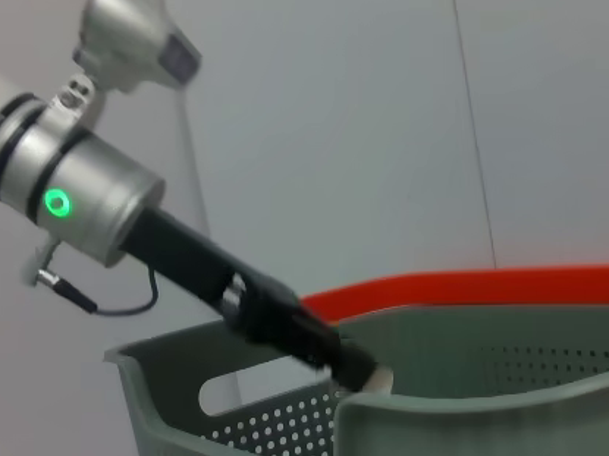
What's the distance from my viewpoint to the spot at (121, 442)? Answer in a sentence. The distance from the camera to the spot at (121, 442) is 888 mm.
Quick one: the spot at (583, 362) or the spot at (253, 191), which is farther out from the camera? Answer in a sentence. Of the spot at (253, 191) and the spot at (583, 362), the more remote from the camera is the spot at (253, 191).
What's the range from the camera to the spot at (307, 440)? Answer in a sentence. Along the camera's viewing axis, the spot at (307, 440) is 635 mm out.
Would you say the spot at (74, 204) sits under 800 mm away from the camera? Yes
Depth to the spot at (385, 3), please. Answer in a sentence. The spot at (385, 3) appears at a camera distance of 672 mm.
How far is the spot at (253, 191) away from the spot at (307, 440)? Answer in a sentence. The distance of the spot at (253, 191) from the spot at (307, 440) is about 296 mm.
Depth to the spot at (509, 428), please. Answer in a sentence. Measured from the camera, the spot at (509, 428) is 274 mm away.
